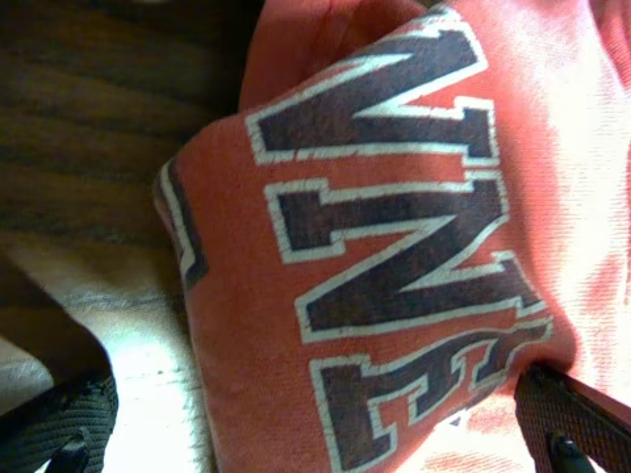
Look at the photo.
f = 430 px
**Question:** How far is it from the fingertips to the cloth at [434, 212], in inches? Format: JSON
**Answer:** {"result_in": 1.9}

